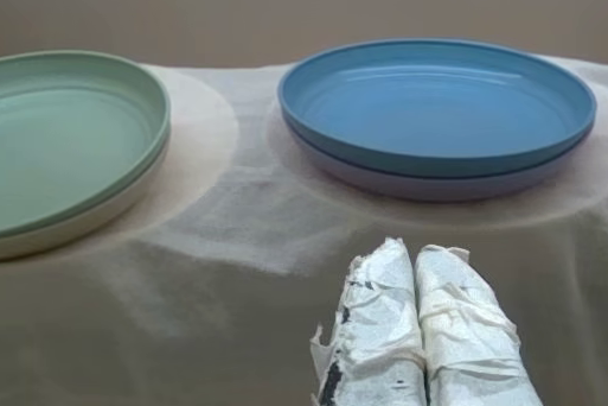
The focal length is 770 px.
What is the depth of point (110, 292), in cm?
40.3
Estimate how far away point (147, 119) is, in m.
0.479
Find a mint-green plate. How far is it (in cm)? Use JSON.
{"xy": [18, 139], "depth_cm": 48.2}
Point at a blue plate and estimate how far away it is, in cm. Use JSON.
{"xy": [439, 109], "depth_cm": 50.9}
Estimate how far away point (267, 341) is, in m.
0.418
